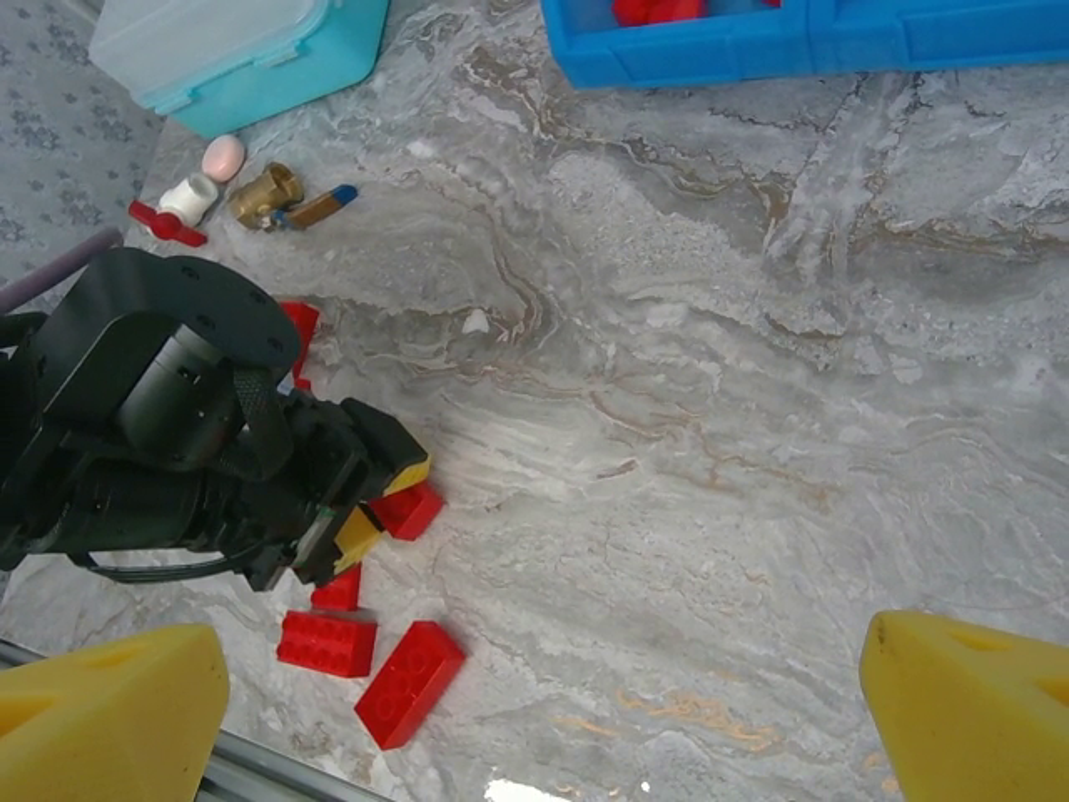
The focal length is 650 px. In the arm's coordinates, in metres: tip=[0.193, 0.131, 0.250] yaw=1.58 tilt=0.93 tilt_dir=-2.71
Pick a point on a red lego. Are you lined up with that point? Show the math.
Red lego: at (413, 677)
Spot straight below the gripper: (810, 651)
Error right in the picture ≈ -0.206 m
Error up in the picture ≈ -0.008 m
Picture right, in the arm's axes = (cos(yaw), sin(yaw)) = (cos(1.58), sin(1.58)) = (-0.009, 1.000)
Picture up, in the arm's axes = (-sin(yaw), cos(yaw)) = (-1.000, -0.009)
Move = error right × picture right + error up × picture up = -0.206 × (-0.009, 1.000) + (-0.008) × (-1.000, -0.009) = (0.010, -0.206) m
Goal = tip + move = (0.193, 0.131) + (0.010, -0.206) = (0.203, -0.075) m
Distance to move = √(0.010² + (-0.206)²) = 0.206 m
Lined up (within 0.02 m)? 0.206 ≥ 0.02, so no
